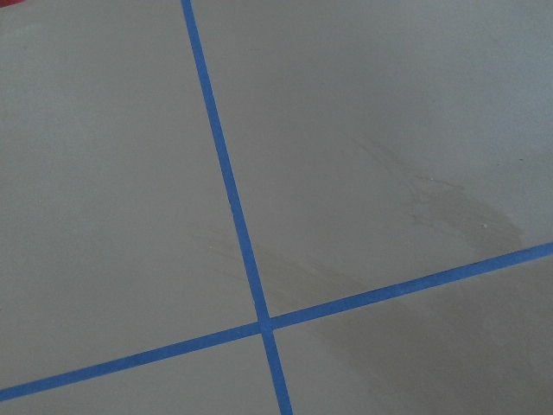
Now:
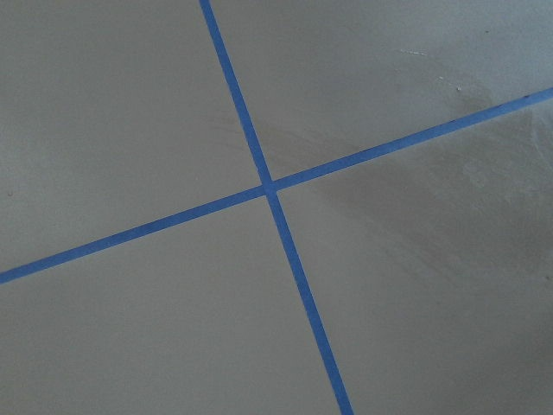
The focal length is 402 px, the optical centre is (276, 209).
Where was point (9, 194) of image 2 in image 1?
[0, 308]
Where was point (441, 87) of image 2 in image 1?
[463, 223]
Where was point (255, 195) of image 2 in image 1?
[250, 333]
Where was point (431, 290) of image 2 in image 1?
out of view
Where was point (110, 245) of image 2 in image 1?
[94, 376]
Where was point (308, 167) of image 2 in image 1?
[310, 305]
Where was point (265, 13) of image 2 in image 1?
[275, 126]
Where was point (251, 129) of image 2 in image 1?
[251, 256]
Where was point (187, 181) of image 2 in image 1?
[179, 310]
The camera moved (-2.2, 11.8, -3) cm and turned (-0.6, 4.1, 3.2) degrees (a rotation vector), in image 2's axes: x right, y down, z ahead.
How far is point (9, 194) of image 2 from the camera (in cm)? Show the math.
Match in image 1: (0, 308)
Lens distortion: small
Without the rotation = (0, 308) rotated by (0.6, -4.1, -3.2) degrees = (-37, 326)
Parallax in y = 326 − 194 = 132 px
Pixels from centre = 326 − 209 = 117 px
Depth = (focal length × move down − pixels from centre × move ahead) ÷ parallax = (402 × 11.8 − 117 × (-3)) ÷ 132 = (4743.6 − (-351)) ÷ 132 = 5094.6 ÷ 132 = 38.6 cm
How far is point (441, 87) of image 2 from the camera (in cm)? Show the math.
Match in image 1: (463, 223)
Lens distortion: small
Without the rotation = (463, 223) rotated by (0.6, -4.1, -3.2) degrees = (429, 209)
Parallax in y = 209 − 87 = 122 px
Pixels from centre = 209 − 209 = 0 px
Depth = (focal length × move down − pixels from centre × move ahead) ÷ parallax = (402 × 11.8 − 0 × (-3)) ÷ 122 = (4743.6 − 0) ÷ 122 = 4743.6 ÷ 122 = 38.9 cm
